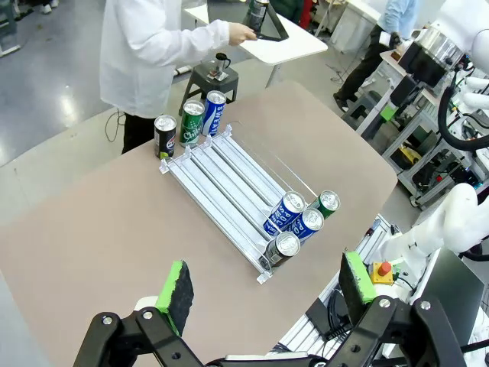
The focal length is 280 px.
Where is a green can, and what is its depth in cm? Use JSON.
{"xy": [326, 202], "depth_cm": 59.6}
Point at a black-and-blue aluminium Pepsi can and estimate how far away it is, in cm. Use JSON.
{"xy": [291, 206], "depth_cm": 56.7}
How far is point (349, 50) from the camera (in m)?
3.46
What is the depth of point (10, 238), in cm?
47.4
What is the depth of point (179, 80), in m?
2.21
